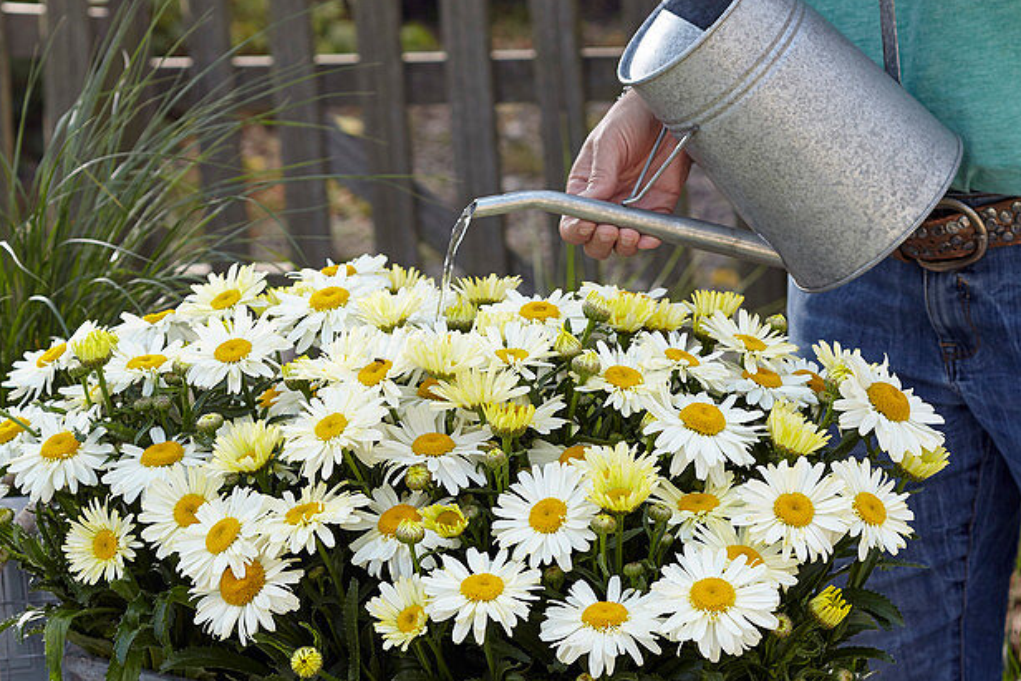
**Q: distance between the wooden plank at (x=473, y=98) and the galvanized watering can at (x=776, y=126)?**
2.54 m

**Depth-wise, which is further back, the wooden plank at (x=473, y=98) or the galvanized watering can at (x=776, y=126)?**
the wooden plank

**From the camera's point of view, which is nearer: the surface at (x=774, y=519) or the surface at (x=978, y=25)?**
the surface at (x=774, y=519)

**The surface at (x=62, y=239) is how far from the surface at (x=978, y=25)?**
0.93 m

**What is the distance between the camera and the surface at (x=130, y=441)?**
2.08 m

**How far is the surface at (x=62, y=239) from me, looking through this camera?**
2.80 m

